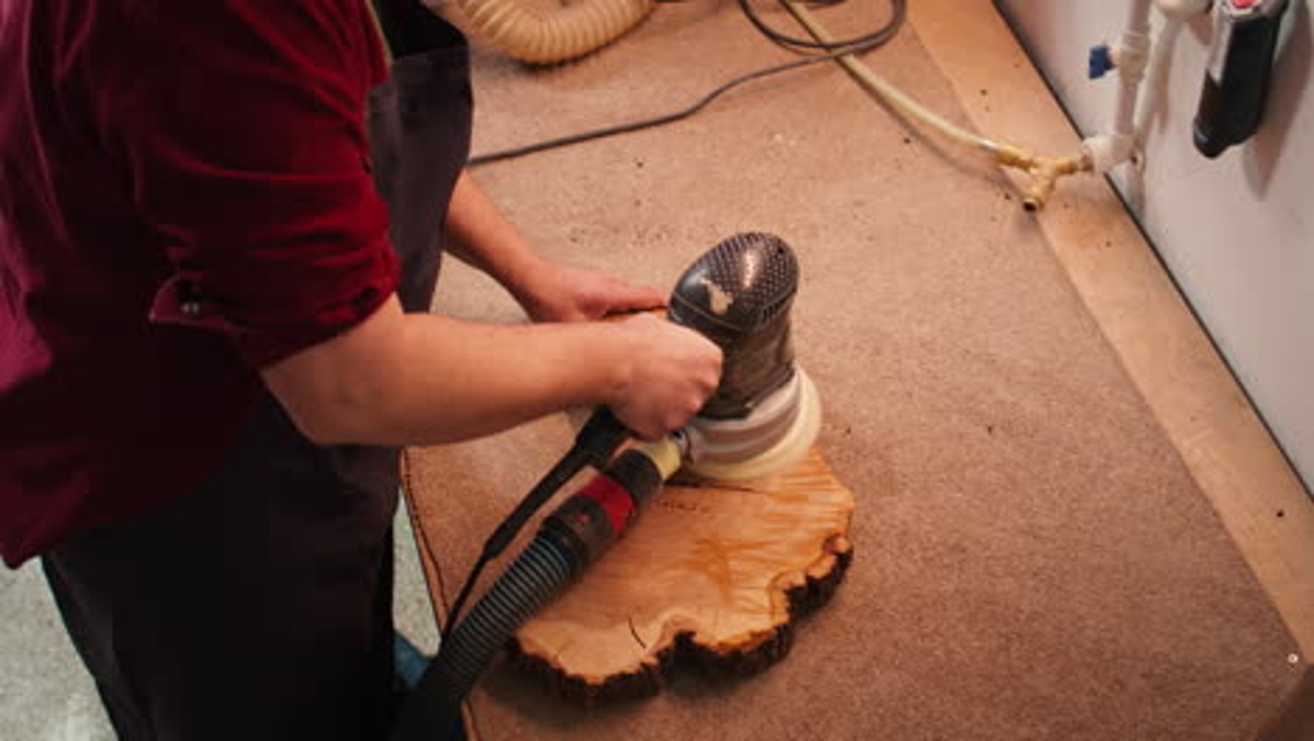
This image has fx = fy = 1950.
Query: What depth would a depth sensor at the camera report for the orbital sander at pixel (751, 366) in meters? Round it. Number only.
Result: 1.5
